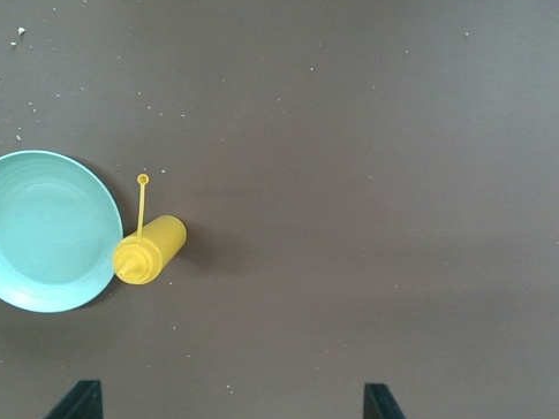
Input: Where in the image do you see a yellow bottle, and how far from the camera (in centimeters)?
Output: [150, 251], 41 centimetres
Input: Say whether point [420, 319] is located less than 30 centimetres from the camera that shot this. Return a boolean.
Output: False
